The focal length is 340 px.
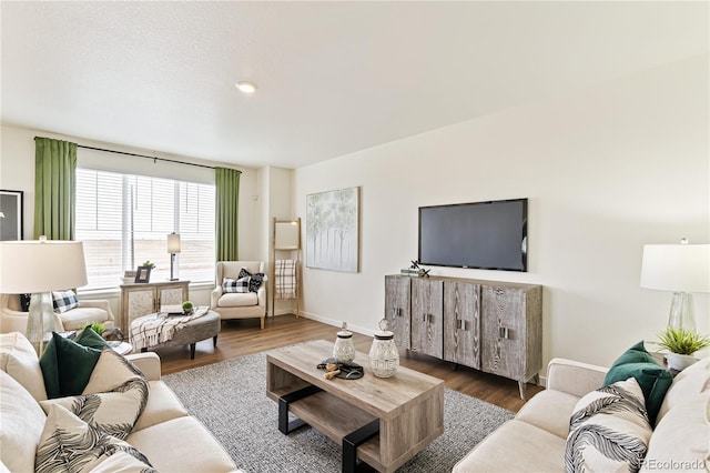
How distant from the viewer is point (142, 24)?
1997mm

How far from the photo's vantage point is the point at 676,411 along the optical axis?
1025mm

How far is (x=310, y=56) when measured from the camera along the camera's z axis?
2.34m

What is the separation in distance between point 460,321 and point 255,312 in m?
2.98

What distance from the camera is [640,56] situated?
2.36 metres

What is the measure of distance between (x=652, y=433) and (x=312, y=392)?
1.88 m

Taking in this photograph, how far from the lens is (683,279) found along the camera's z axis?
200 cm

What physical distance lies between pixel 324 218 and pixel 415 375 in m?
3.60

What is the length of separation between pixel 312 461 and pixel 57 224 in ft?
14.0

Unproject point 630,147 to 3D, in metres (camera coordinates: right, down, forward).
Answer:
(2.17, -0.70, 2.64)

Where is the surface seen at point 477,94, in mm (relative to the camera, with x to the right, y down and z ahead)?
(1085, -1252, 2965)

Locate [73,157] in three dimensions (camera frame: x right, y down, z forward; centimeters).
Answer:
(-357, -101, 425)

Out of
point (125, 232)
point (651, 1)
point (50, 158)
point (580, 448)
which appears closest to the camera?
point (580, 448)

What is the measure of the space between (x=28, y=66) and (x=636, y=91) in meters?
4.60

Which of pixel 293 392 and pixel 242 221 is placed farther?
pixel 242 221

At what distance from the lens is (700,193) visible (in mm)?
2365

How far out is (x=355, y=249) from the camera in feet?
16.0

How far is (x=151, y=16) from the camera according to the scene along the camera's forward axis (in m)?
1.92

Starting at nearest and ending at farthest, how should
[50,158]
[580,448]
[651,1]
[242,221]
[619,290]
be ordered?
1. [580,448]
2. [651,1]
3. [619,290]
4. [50,158]
5. [242,221]

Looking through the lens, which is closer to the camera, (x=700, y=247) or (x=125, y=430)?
(x=125, y=430)

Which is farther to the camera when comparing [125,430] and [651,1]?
[651,1]

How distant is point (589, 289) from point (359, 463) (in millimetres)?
2325

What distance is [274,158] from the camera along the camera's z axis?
523 centimetres
